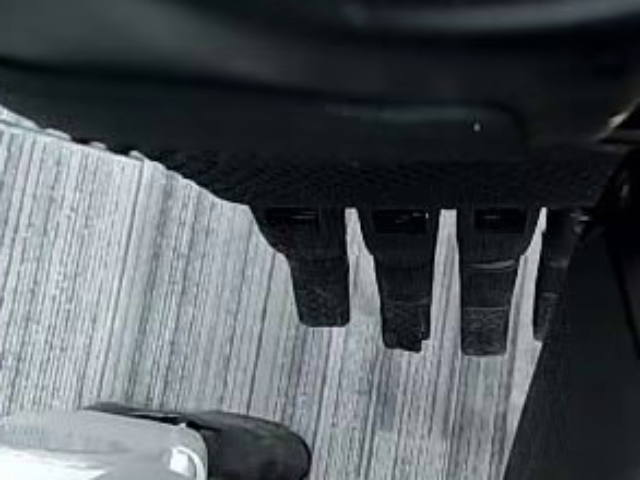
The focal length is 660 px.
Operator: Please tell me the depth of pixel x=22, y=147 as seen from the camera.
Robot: 24.3 in
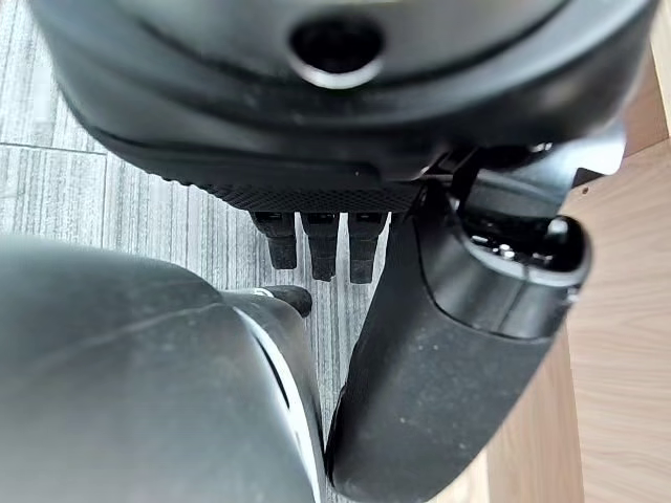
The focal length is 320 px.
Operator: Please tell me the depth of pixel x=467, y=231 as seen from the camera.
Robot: 2.4 in
